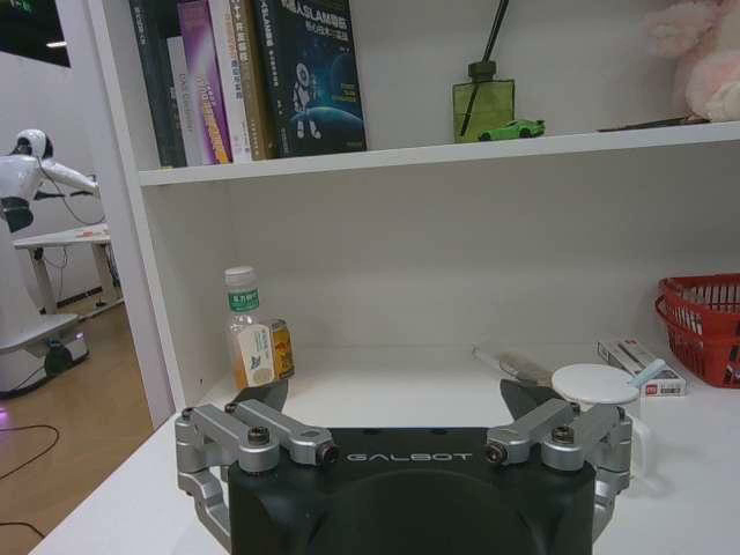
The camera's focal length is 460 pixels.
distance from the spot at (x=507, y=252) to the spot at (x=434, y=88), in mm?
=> 284 mm
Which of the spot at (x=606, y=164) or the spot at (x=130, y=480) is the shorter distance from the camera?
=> The spot at (x=130, y=480)
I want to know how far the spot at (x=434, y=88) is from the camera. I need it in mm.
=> 694 mm
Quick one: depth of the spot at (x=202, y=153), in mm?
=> 608 mm
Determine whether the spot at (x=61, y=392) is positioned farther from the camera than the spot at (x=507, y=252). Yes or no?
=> Yes
